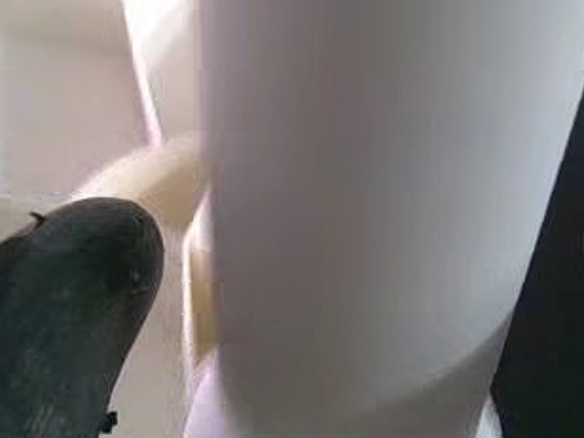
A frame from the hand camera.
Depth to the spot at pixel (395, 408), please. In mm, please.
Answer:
The camera is 82 millimeters from the spot at pixel (395, 408).
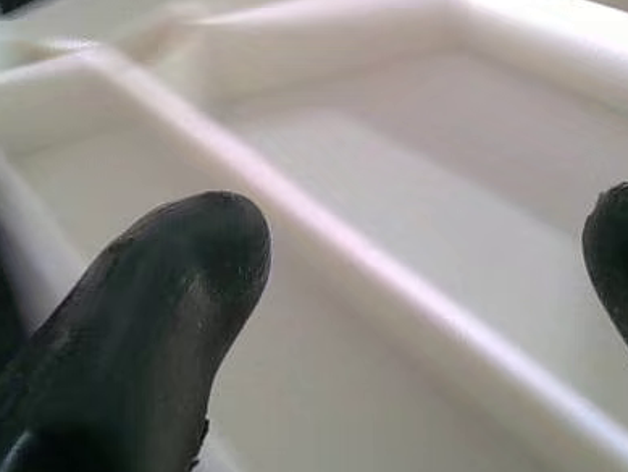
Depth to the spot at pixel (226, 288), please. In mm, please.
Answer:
The camera is 87 millimeters from the spot at pixel (226, 288).
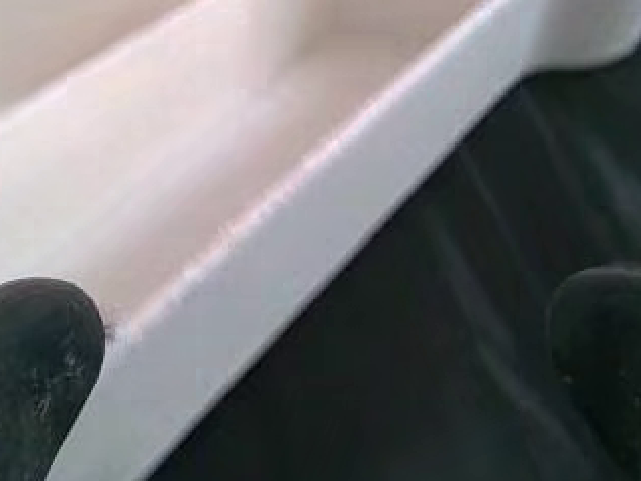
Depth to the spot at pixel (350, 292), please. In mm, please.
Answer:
The camera is 180 millimeters from the spot at pixel (350, 292).
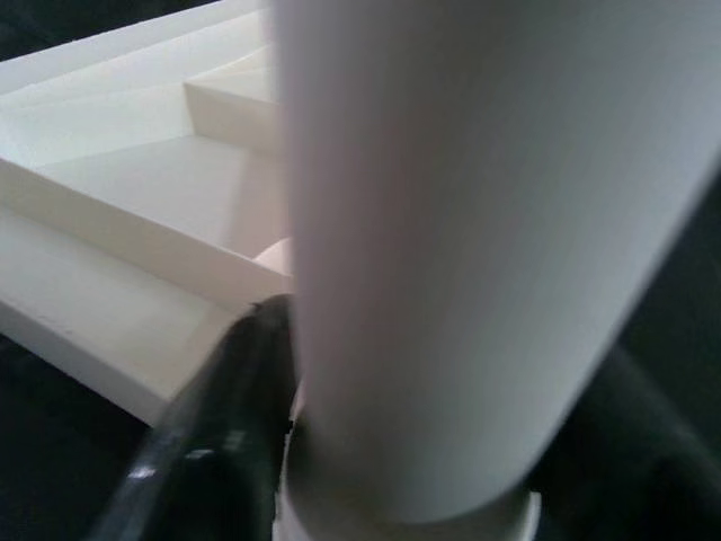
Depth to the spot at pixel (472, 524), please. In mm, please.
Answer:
The camera is 63 millimeters from the spot at pixel (472, 524).
